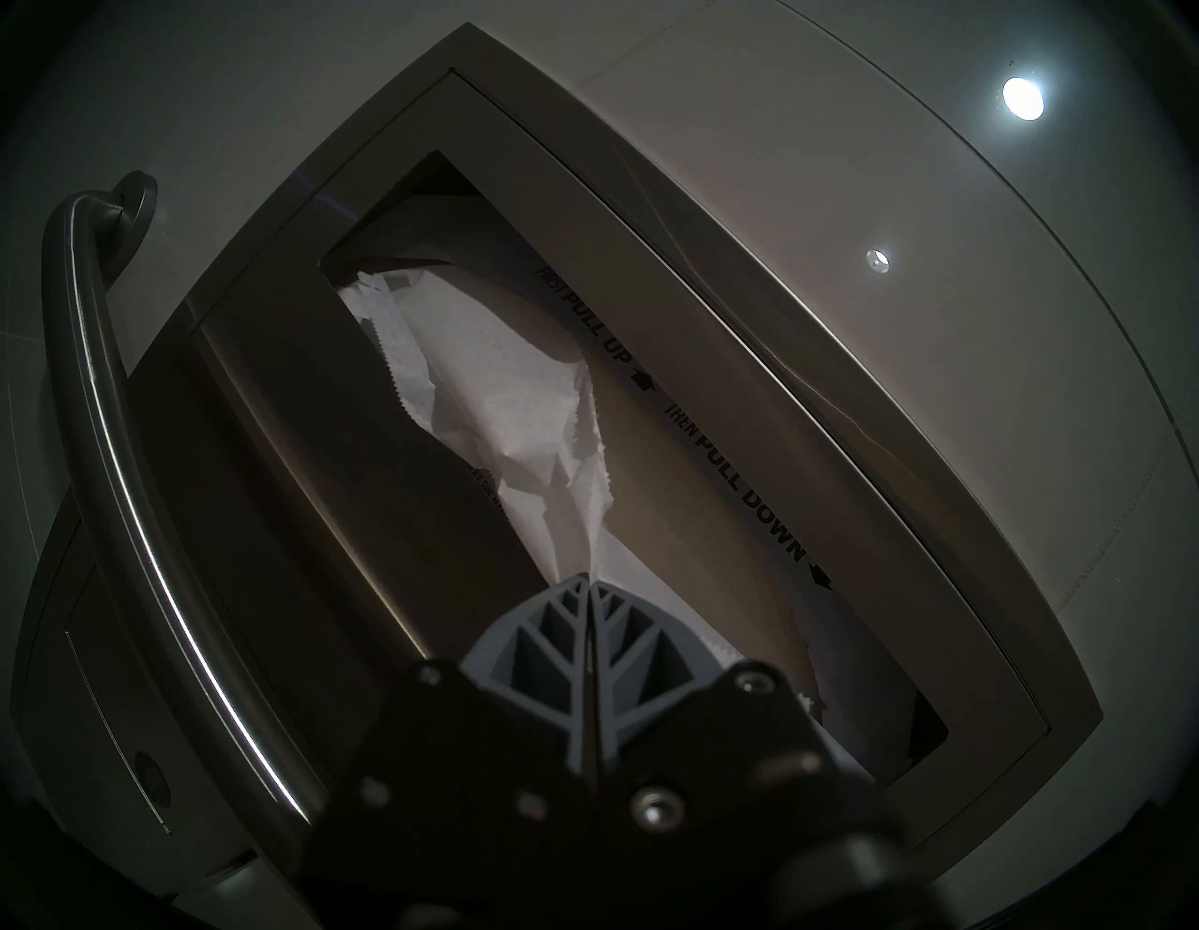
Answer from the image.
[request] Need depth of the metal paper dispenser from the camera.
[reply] 0.14 m
